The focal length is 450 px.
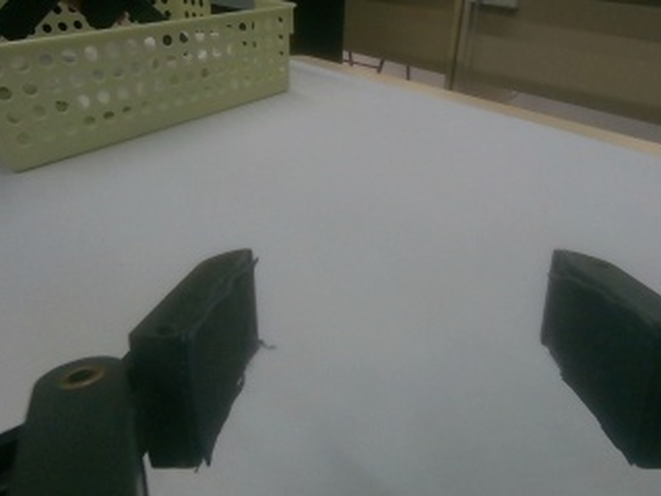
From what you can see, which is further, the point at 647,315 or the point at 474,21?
the point at 474,21

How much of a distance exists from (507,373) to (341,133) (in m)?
0.265

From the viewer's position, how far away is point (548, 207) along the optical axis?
0.933 feet

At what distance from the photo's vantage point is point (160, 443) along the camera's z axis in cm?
7.0

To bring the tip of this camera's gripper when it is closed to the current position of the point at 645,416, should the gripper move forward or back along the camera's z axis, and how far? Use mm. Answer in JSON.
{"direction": "back", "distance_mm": 45}

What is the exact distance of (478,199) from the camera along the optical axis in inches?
11.62

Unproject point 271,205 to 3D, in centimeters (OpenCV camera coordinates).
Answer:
(-3.7, -2.7, 29.0)

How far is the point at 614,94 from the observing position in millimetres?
1403

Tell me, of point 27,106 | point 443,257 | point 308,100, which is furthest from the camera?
point 308,100

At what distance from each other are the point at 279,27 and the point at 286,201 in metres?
0.232

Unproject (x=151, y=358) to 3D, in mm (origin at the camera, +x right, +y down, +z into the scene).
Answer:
(-26, 16, 67)

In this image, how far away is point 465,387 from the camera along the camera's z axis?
0.573ft

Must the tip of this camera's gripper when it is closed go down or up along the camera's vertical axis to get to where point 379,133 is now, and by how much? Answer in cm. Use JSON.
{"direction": "up", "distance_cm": 10.6}

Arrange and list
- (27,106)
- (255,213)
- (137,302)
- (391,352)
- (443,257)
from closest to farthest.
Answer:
(391,352) → (137,302) → (443,257) → (255,213) → (27,106)

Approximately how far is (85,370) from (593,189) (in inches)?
13.00

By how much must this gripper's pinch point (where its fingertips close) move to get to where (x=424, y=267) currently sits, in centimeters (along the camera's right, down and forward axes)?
(3.4, 0.4, 12.5)

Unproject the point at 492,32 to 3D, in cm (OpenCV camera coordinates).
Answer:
(58.3, -77.5, 156.8)

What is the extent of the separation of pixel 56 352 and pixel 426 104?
0.383m

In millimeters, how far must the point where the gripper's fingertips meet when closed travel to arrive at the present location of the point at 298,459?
82

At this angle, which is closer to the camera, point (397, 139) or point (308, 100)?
point (397, 139)

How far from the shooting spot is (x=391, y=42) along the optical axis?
73.07 inches

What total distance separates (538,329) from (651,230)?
13.0 cm

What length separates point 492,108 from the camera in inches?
19.79

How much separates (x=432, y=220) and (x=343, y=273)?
7.6 cm

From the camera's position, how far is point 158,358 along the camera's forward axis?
0.218 feet

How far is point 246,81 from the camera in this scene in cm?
43.7
